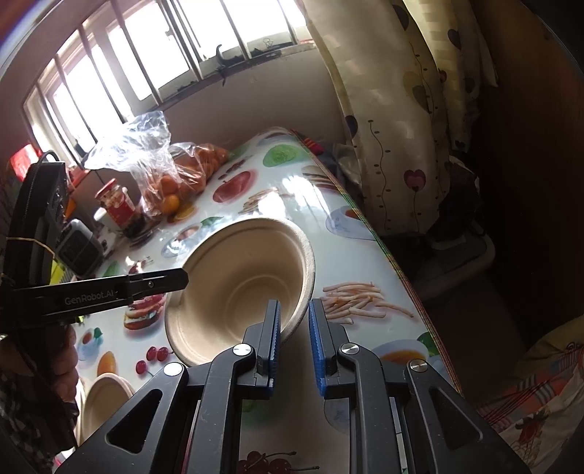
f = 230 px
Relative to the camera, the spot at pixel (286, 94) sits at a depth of 0.507 m.
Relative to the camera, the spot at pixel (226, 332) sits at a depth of 0.177 m.
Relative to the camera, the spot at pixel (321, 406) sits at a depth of 0.127 m.
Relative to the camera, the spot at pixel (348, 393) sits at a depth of 0.066 m.
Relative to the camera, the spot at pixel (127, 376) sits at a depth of 0.188 m.
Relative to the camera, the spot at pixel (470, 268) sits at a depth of 0.471 m.
